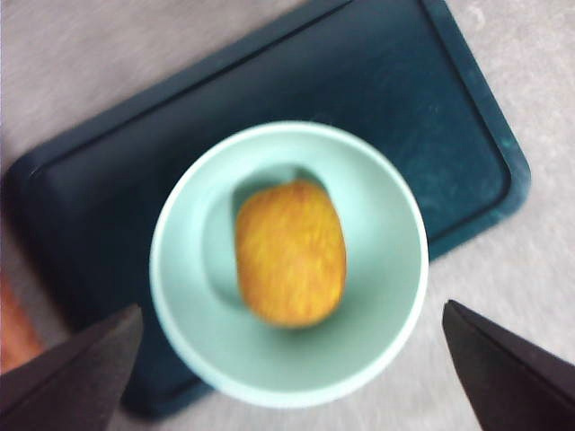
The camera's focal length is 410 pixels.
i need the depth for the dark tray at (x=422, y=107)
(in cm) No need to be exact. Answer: around 24 centimetres
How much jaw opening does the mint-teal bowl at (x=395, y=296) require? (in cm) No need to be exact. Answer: around 12 centimetres
